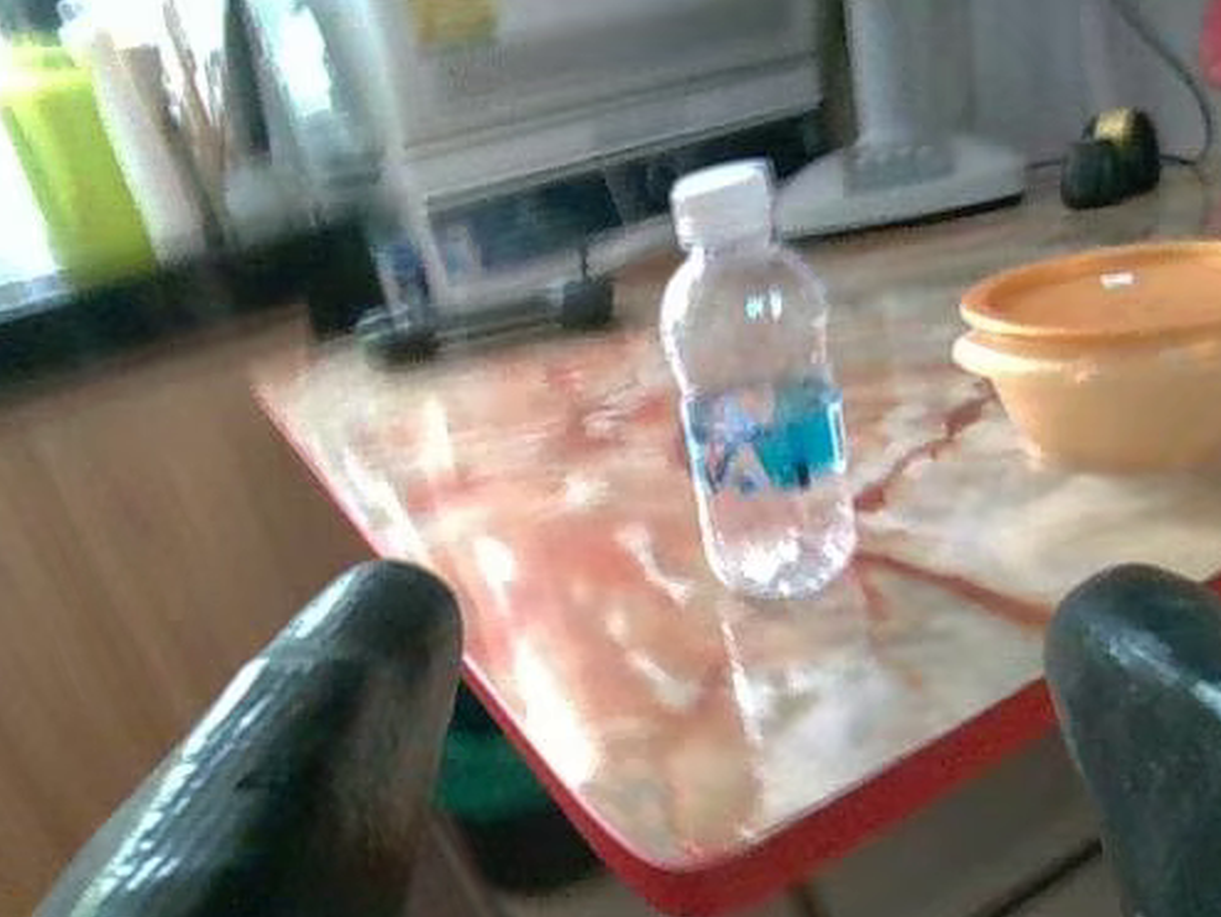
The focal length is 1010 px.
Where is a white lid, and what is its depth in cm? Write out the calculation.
Position in the image: (720, 203)
Edges: (672, 213), (771, 193)
Apparent size = sqrt((771 - 672)^2 + (213 - 193)^2) = 101 px
True size: about 3.1 cm
Depth = focal length * true size / apparent size = 1010 * 3.1 / 101 = 31.0 cm
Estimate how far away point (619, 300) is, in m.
0.833
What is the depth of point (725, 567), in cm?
35.5
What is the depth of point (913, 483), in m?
0.408
